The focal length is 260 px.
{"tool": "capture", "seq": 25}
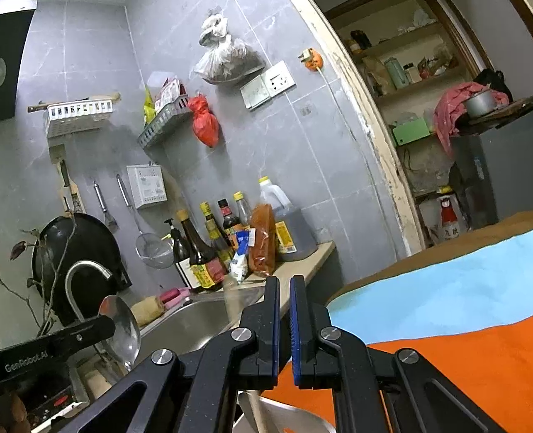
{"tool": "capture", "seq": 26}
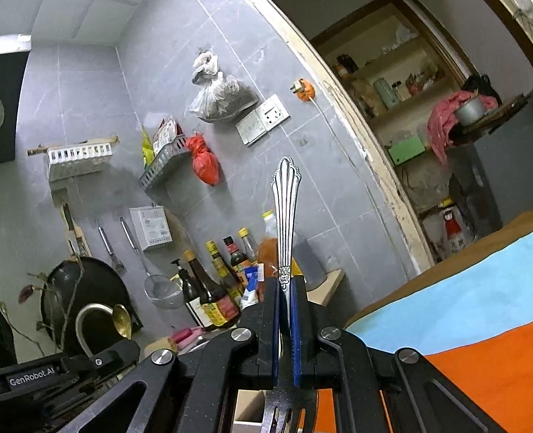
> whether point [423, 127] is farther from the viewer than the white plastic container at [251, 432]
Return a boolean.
True
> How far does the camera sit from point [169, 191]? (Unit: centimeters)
Approximately 102.1 centimetres
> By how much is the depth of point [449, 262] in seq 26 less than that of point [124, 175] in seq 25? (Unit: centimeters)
49.0 centimetres
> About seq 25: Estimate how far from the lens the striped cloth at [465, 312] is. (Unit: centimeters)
Approximately 20.7 centimetres
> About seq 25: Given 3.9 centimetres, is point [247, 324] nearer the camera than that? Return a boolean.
False
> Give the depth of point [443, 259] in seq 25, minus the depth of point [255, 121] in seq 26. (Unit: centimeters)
-42.3 centimetres
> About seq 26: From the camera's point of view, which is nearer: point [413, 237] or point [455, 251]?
Point [413, 237]
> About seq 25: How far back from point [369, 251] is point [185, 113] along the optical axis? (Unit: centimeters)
Approximately 12.3 centimetres
